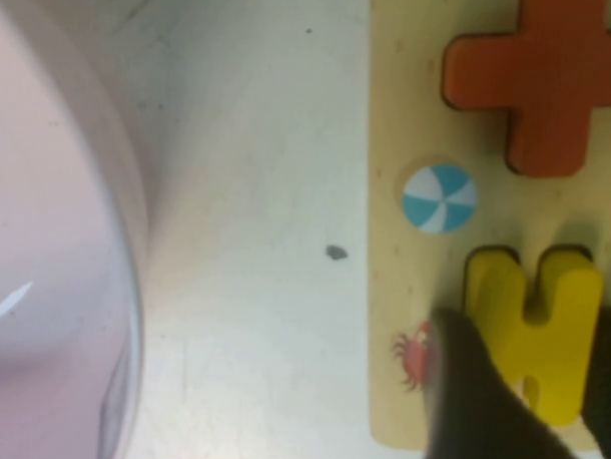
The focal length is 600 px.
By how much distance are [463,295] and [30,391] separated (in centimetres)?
9.3

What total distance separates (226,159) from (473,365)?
6.1 cm

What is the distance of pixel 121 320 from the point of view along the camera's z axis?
0.409ft

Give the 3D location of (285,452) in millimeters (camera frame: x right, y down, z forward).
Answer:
(-5, 53, 143)

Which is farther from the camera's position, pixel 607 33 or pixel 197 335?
pixel 197 335

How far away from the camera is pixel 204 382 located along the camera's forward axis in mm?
138

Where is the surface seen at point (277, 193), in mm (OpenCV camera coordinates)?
(-6, -7, 123)

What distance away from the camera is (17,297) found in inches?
5.05

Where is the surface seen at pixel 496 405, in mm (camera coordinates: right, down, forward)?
(25, 23, 79)

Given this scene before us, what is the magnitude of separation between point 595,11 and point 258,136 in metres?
0.062

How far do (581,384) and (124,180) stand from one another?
0.321 feet

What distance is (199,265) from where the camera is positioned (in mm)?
128

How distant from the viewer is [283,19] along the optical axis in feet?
0.367

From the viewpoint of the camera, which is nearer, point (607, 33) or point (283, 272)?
point (607, 33)

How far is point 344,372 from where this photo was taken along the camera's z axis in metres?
0.136

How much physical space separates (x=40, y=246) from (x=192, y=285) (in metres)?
0.032

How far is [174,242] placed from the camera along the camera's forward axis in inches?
4.99

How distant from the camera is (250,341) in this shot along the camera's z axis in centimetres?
13.4

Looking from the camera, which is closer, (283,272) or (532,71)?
(532,71)

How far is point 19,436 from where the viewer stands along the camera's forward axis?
12.2 centimetres

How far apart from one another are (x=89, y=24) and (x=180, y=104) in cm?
2.1
